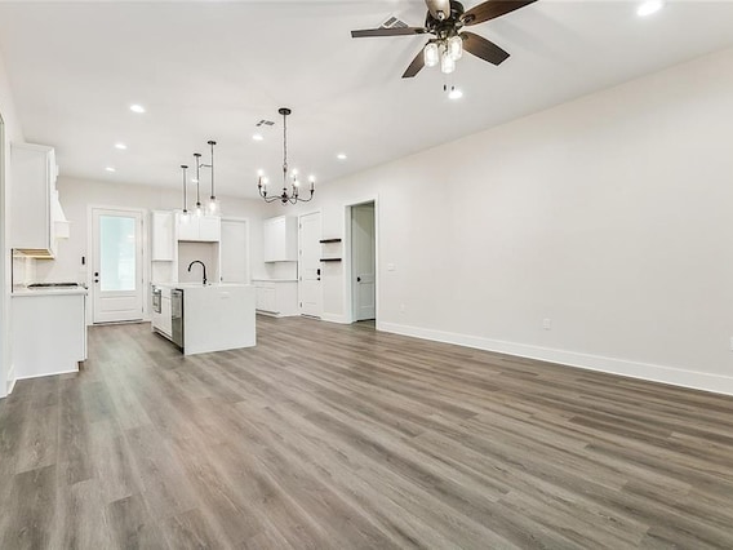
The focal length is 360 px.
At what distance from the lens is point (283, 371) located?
3928 mm

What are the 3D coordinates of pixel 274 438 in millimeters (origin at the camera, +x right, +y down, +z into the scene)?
(-607, 1072, 2361)

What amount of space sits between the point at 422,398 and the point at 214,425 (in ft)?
5.39

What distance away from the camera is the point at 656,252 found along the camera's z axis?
3574mm

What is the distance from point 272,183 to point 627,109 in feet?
20.4

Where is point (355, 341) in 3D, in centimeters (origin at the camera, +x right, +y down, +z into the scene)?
(-17, 102, 552)

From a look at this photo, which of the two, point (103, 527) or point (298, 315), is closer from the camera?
point (103, 527)

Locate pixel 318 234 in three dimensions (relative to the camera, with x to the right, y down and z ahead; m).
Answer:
(-1.09, -0.90, 8.07)

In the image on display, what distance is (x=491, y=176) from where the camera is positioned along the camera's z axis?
4897 millimetres

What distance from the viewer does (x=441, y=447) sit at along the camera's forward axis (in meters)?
2.24

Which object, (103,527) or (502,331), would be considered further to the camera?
(502,331)

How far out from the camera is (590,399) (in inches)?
121

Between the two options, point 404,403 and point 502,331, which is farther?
point 502,331

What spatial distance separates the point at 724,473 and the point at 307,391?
275cm

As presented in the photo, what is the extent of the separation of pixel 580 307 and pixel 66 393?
5.21 m

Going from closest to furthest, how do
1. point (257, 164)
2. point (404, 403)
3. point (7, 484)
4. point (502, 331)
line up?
point (7, 484) < point (404, 403) < point (502, 331) < point (257, 164)

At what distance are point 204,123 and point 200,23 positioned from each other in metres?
1.97

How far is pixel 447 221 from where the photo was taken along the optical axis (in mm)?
5436

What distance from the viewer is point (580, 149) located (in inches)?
161

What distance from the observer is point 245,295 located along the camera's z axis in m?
5.15

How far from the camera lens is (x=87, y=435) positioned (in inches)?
93.7

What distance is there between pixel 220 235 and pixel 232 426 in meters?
6.95

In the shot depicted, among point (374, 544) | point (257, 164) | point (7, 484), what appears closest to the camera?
point (374, 544)
